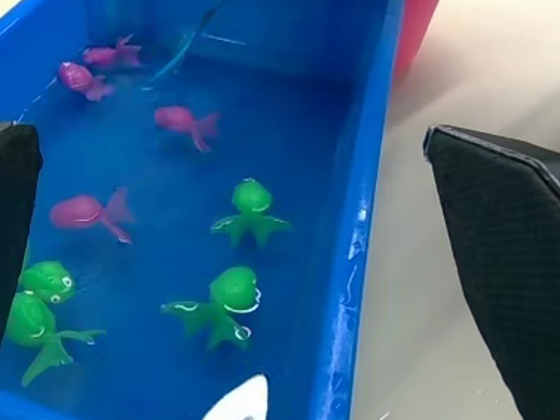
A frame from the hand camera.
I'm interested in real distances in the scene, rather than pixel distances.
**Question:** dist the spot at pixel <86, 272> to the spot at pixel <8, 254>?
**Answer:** about 6.7 inches

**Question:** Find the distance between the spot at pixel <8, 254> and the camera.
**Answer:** about 3.0 inches

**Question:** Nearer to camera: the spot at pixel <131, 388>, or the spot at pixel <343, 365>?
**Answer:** the spot at pixel <343, 365>

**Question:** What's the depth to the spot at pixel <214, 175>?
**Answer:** about 11.4 inches

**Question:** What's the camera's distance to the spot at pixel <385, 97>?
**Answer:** about 9.8 inches

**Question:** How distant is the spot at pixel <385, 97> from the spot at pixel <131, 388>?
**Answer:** about 6.0 inches

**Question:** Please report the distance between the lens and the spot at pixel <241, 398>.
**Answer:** about 8.2 inches

